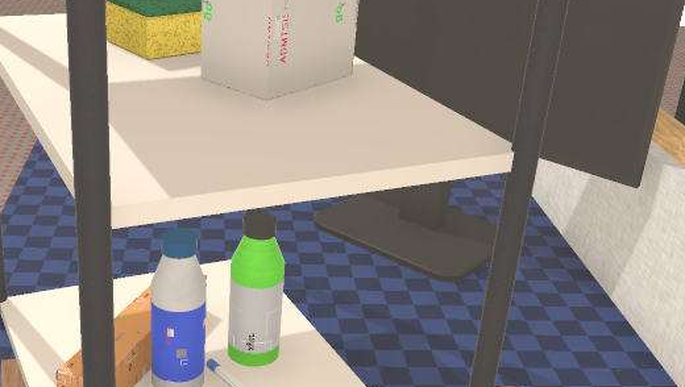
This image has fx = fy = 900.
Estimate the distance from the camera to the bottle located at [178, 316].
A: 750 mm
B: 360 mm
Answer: A
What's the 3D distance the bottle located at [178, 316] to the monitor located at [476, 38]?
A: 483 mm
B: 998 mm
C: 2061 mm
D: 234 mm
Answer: A
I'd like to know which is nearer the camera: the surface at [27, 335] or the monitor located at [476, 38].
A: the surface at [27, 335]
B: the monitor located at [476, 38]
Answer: A
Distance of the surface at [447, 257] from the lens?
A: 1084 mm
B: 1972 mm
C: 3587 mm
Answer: A
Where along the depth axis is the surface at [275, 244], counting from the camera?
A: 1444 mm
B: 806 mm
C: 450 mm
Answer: B
